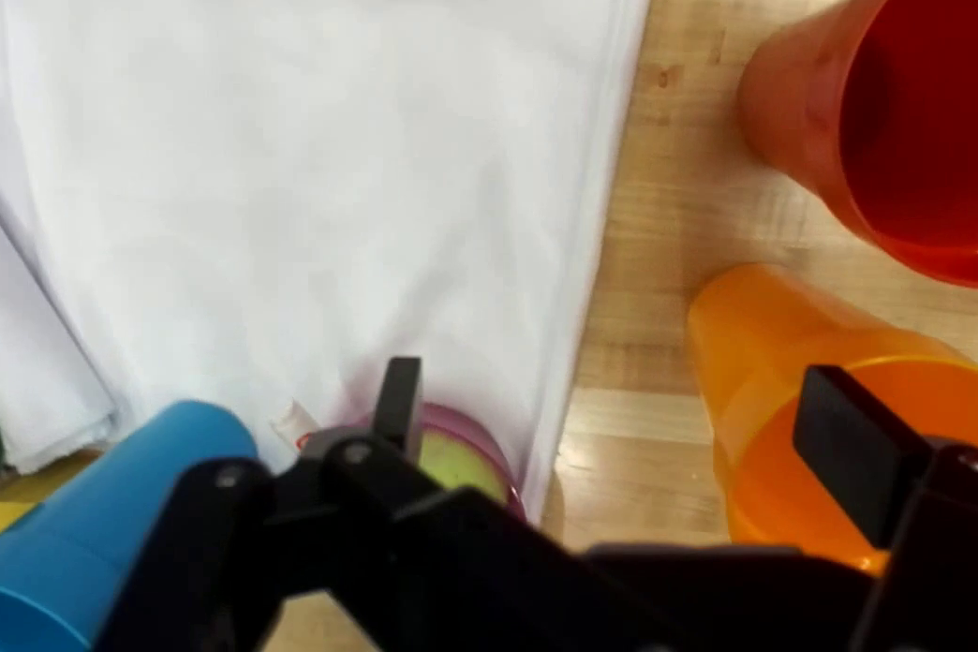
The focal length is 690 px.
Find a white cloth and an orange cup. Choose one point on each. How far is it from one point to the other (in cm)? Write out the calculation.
White cloth: at (319, 144), depth ≈ 32.6 cm
Orange cup: at (769, 325), depth ≈ 24.4 cm
Offset across the image ≈ 19.9 cm
Depth offset = 32.6 − 24.4 = 8.2 cm
Total distance = √(offset across the image² + depth offset²) = √(19.9² + 8.2²) = 21.5 cm
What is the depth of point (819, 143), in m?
0.18
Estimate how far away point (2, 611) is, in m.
0.30
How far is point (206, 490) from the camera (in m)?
0.10
